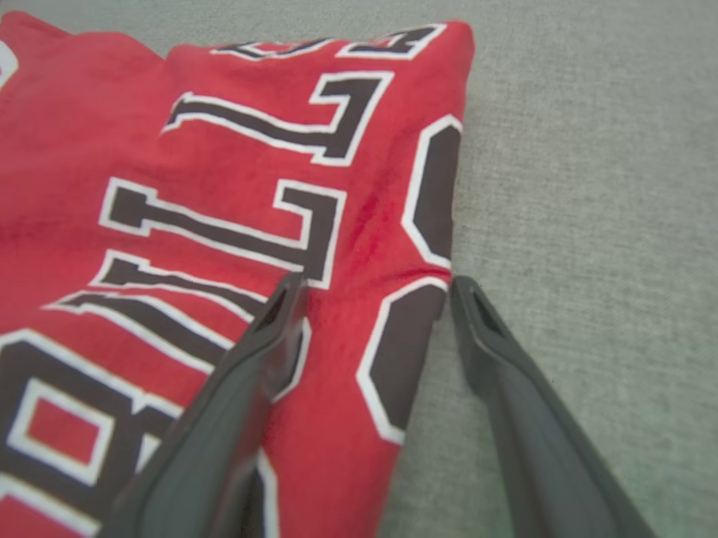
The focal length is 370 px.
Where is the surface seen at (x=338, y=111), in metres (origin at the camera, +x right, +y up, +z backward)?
(-0.006, 0.047, -0.112)

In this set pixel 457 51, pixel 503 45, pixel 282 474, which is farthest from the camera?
pixel 503 45

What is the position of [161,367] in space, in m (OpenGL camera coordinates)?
(-0.043, -0.022, -0.081)

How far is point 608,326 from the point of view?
0.280ft

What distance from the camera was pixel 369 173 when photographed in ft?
0.35

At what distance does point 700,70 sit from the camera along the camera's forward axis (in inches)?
5.01

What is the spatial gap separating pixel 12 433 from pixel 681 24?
9.98 inches

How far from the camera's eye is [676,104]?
119 millimetres

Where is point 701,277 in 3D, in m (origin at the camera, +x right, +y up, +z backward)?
(0.089, -0.002, -0.087)

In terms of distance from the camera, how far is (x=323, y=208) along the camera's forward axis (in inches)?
4.19

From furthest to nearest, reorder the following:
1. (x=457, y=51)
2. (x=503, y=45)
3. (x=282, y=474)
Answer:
(x=503, y=45) > (x=457, y=51) > (x=282, y=474)

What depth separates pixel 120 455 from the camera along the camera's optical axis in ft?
0.23

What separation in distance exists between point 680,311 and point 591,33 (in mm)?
129

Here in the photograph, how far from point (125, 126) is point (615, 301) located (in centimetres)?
15.2

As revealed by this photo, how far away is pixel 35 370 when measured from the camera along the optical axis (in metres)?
0.07

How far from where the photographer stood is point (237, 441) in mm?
65

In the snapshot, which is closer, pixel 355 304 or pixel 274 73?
pixel 355 304

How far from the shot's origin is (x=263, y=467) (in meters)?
0.08

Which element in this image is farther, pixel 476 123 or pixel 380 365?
pixel 476 123

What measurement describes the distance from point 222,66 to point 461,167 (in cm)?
8.3

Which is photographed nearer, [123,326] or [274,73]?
[123,326]

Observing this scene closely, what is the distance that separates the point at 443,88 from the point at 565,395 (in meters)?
0.09

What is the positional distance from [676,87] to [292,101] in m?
0.14
